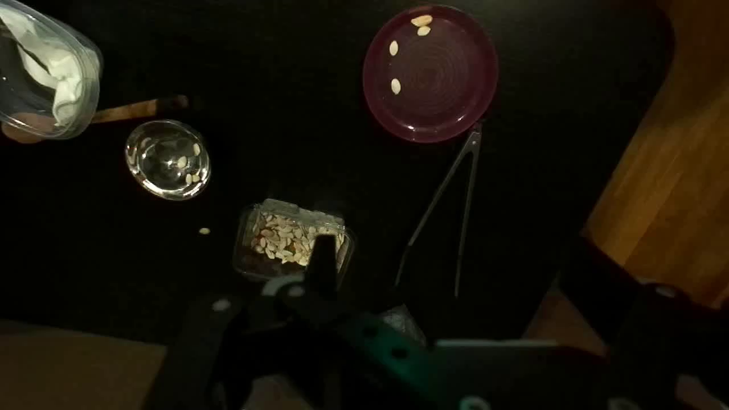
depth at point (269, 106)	62 centimetres
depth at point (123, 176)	68 centimetres
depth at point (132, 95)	61 centimetres
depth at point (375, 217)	70 centimetres
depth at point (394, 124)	61 centimetres
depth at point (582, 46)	57 centimetres
